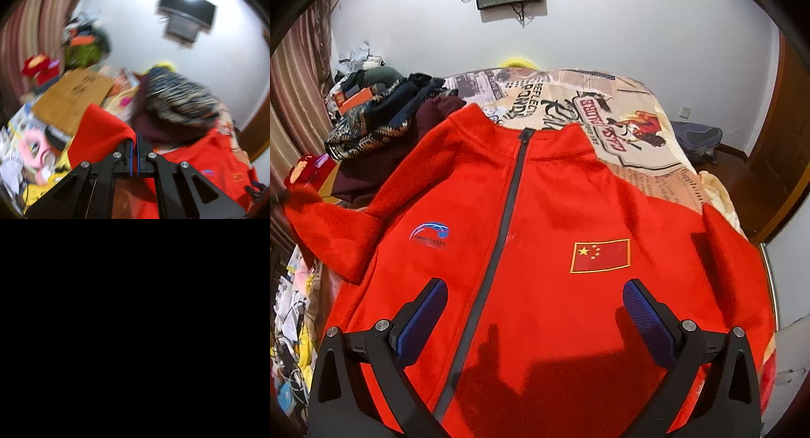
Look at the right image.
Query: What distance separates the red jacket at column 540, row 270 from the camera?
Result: 19.8 centimeters
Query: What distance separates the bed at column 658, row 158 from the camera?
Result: 35.5 centimeters
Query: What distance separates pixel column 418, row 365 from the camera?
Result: 13.5 centimeters
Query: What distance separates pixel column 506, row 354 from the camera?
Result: 14.5 centimeters
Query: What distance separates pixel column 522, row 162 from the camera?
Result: 27.9 centimeters
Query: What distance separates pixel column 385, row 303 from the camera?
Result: 18.4 centimeters
